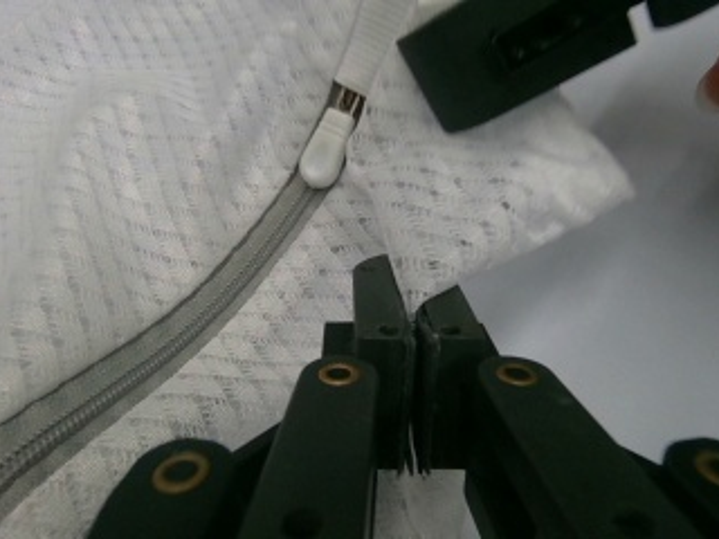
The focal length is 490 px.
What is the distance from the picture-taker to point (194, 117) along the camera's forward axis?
0.13 meters

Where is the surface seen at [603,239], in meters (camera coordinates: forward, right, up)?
(0.130, 0.064, 0.008)

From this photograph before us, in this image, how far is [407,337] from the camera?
78 millimetres

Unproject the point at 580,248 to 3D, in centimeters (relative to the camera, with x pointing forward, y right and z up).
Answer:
(12.8, 5.7, 0.6)

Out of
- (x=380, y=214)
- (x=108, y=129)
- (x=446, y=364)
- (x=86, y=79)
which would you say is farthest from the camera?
(x=86, y=79)

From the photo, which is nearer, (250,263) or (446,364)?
(446,364)

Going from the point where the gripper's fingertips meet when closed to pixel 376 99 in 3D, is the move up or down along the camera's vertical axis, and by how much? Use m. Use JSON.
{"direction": "up", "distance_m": 0.041}

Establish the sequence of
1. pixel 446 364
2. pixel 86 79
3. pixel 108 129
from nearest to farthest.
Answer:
1. pixel 446 364
2. pixel 108 129
3. pixel 86 79

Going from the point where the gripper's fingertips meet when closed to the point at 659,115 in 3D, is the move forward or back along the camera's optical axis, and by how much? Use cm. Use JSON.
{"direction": "forward", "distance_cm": 4.4}

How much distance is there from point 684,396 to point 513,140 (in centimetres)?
7.0

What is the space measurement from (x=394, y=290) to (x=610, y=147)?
0.10 metres

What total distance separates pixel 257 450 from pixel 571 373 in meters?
0.08

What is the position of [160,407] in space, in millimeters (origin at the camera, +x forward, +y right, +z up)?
(83, -34, -24)

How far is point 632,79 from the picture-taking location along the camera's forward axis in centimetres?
16.6

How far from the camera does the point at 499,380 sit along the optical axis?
67 mm

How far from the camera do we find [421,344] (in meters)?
0.08

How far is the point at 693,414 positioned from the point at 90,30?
206mm

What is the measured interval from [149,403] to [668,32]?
21.1 centimetres

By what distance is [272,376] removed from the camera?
0.09m

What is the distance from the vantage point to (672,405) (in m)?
0.11

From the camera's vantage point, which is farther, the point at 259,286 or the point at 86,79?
the point at 86,79

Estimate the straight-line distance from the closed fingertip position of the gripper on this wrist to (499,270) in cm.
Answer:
3.0

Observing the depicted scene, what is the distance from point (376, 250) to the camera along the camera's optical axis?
10.2 cm

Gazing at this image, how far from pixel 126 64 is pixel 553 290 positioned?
0.15 metres

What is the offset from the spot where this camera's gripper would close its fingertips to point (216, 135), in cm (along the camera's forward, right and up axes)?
(0.6, -4.2, 3.9)

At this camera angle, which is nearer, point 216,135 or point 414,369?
point 414,369

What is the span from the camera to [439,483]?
80 millimetres
